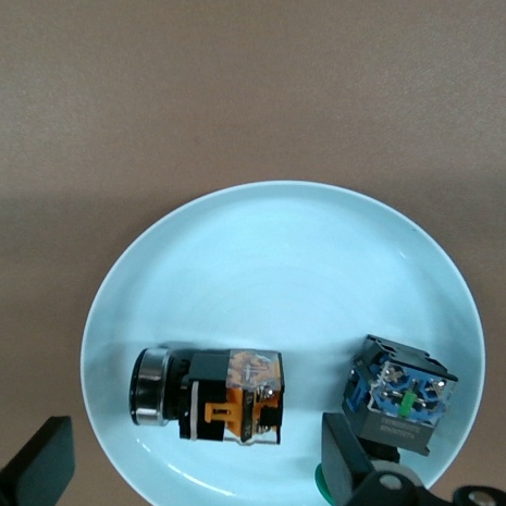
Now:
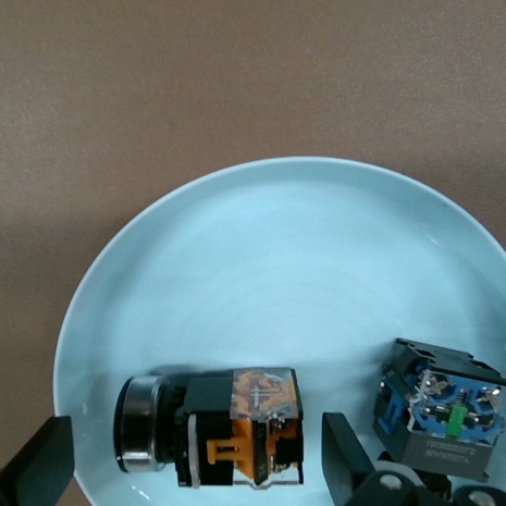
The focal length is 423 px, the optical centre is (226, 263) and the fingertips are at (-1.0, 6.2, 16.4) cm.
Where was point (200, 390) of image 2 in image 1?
[202, 363]
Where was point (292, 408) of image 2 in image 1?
[276, 383]
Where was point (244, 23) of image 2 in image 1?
[264, 63]
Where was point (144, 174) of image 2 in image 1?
[170, 181]
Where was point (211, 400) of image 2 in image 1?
[210, 371]
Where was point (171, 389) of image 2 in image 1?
[178, 360]
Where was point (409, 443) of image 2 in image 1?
[368, 419]
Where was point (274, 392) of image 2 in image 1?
[263, 369]
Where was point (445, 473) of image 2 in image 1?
[395, 446]
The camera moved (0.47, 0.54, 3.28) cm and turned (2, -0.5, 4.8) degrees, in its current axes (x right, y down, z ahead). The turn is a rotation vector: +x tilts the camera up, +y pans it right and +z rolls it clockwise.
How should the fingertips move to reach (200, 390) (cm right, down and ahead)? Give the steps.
Same point in image 1: (202, 363)
Lens distortion: small
With the camera's turn undone = (202, 363) rotated by (-2, 0.5, -4.8) degrees = (215, 380)
Disparity in x = 215 - 200 = 15 px
Pixels from centre = 215 - 226 = -11 px
Depth = (focal length · move right - pixels from centre · move ahead) / disparity = (423 · 0.47 - (-11) · 3.28) / 15 = (198.81 - (-36.08)) / 15 = 234.89 / 15 = 15.7 cm
Right of the camera = (x - centre x) · depth / focal length = (200 - 226) · 15.7 / 423 = -1.0 cm
Down from the camera = (y - centre y) · depth / focal length = (390 - 263) · 15.7 / 423 = 4.7 cm
Offset = (right, down, depth) - fingertips = (-1.0, 4.7, 15.7) - (-1.0, 6.2, 16.4) = (0.0, -1.5, -0.7) cm
If I closed now, would that point be between the fingertips? maybe
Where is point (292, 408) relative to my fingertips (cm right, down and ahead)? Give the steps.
Same point in image 1: (276, 383)
Lens distortion: small
With the camera's turn undone = (276, 383) rotated by (-2, 0.5, -4.8) degrees = (291, 394)
Disparity in y = 394 - 408 = -14 px
Pixels from centre = 394 - 263 = 131 px
Depth = (focal length · move down - pixels from centre · move ahead) / disparity = (423 · 0.54 - 131 · 3.28) / (-14) = (228.42 - 429.68) / (-14) = -201.26 / (-14) = 14.4 cm
Right of the camera = (x - centre x) · depth / focal length = (292 - 226) · 14.4 / 423 = 2.2 cm
Down from the camera = (y - centre y) · depth / focal length = (408 - 263) · 14.4 / 423 = 4.9 cm
Offset = (right, down, depth) - fingertips = (2.2, 4.9, 14.4) - (-1.0, 6.2, 16.4) = (3.2, -1.3, -2.0) cm
If I closed now, would that point be between the fingertips? maybe
